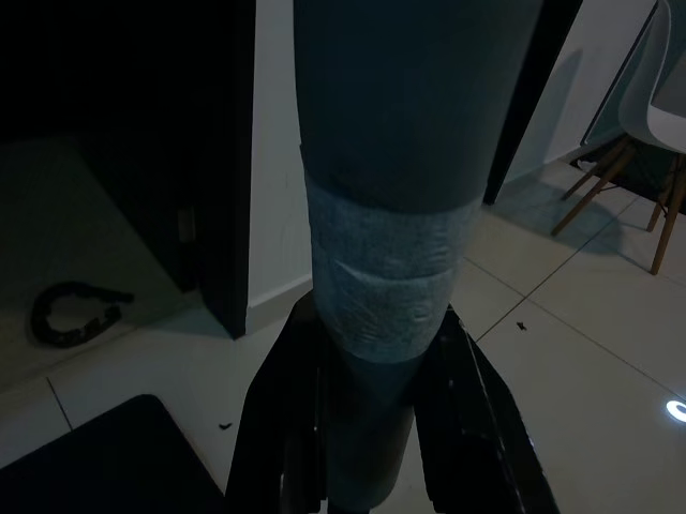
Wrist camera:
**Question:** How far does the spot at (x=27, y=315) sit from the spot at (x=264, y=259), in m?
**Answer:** 0.525 metres

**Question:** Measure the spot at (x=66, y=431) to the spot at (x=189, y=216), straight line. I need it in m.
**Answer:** 0.451 metres

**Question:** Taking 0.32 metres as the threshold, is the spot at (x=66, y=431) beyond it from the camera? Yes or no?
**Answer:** yes

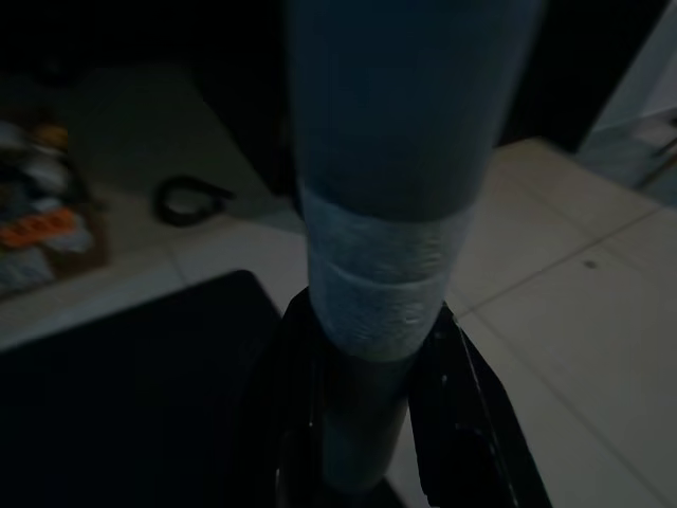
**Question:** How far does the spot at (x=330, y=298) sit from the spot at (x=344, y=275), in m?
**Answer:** 0.007 metres

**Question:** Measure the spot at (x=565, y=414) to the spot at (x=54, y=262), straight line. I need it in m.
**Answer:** 1.088 metres

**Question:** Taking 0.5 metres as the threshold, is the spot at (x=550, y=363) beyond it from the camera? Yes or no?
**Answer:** yes

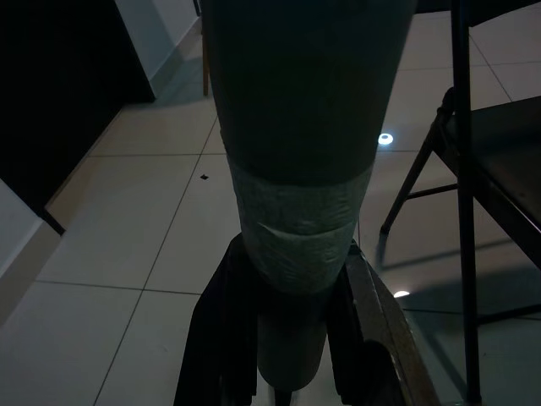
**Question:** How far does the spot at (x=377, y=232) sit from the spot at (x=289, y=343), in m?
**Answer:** 0.874 metres

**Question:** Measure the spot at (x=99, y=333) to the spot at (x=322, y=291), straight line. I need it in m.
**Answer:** 0.907 metres

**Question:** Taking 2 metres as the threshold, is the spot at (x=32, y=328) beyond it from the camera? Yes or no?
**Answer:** no

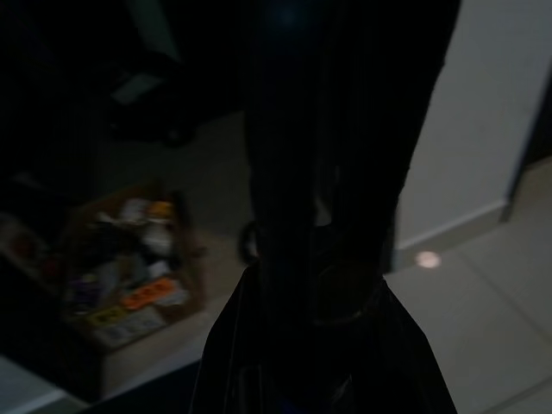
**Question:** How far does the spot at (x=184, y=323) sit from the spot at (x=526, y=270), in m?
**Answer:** 0.877 metres

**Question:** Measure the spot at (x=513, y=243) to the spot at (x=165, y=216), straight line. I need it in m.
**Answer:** 0.940 metres

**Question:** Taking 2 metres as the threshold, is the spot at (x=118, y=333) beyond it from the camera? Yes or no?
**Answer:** no

